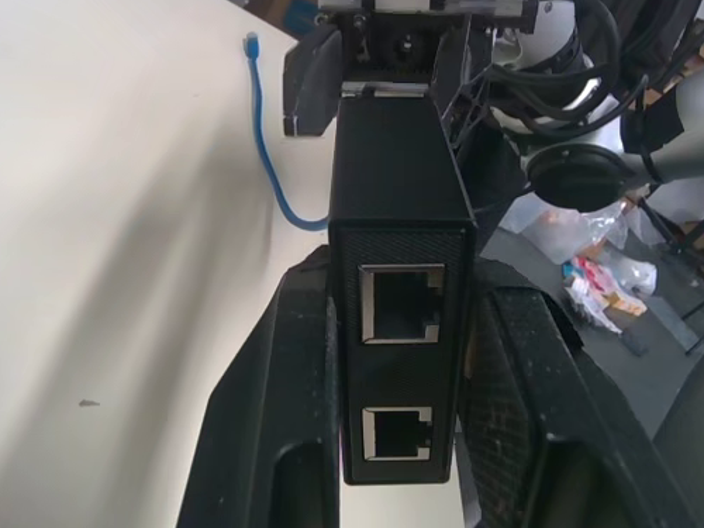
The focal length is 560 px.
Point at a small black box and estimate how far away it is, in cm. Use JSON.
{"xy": [401, 228], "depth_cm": 7.3}
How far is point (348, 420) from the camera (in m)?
0.086
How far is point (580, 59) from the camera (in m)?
0.331
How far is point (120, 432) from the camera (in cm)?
18.8
